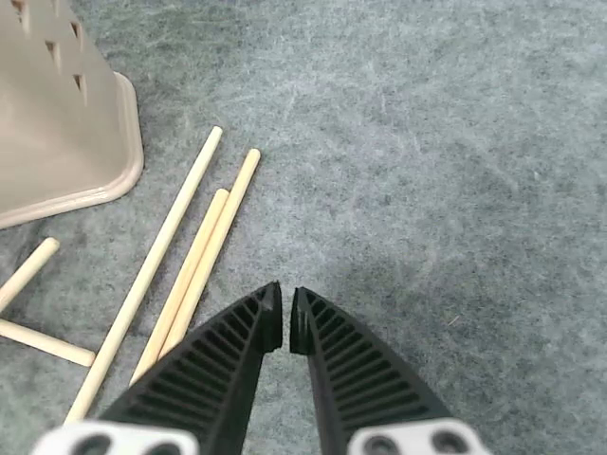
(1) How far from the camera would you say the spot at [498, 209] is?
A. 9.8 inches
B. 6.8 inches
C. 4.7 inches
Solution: B. 6.8 inches
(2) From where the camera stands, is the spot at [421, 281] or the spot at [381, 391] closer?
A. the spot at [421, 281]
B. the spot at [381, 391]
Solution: B. the spot at [381, 391]
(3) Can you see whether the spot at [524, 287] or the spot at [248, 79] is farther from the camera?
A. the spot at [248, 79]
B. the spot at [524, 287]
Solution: A. the spot at [248, 79]
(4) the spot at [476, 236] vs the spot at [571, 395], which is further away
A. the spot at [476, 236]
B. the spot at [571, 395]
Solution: A. the spot at [476, 236]
